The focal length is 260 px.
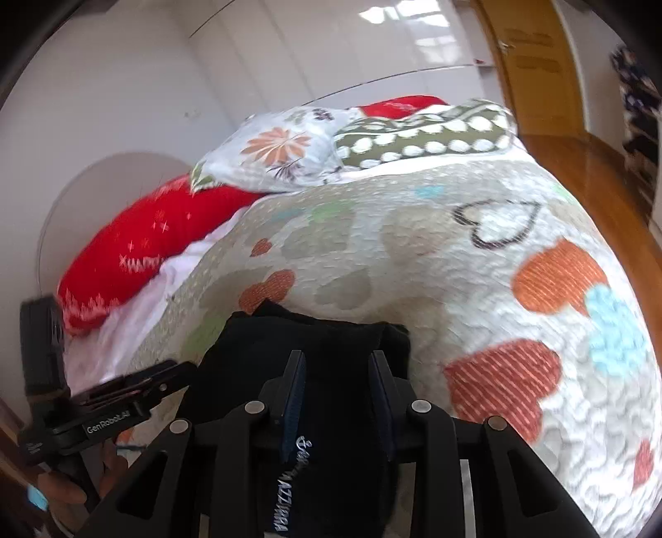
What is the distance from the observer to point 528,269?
19.0cm

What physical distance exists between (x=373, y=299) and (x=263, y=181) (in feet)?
1.587

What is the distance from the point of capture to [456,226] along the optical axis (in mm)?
278

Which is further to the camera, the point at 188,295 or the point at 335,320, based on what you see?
the point at 188,295

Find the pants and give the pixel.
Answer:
[327,344]

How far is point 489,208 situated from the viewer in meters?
0.273

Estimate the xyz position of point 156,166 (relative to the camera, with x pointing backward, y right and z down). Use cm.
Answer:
(-133.4, -126.5, -91.0)

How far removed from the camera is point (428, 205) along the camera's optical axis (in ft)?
1.080

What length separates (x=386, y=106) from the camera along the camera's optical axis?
2.568ft

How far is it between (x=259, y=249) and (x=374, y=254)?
0.228 metres

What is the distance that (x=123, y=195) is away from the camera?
1.151 meters

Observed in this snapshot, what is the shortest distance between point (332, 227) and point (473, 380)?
298mm

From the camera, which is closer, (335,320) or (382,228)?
(335,320)

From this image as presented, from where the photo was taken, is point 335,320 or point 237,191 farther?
point 237,191

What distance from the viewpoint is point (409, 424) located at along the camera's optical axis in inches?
2.69

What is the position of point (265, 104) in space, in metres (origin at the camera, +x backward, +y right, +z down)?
(-1.719, -0.587, -1.638)

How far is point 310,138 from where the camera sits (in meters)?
0.609

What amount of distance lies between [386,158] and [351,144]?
0.082 metres
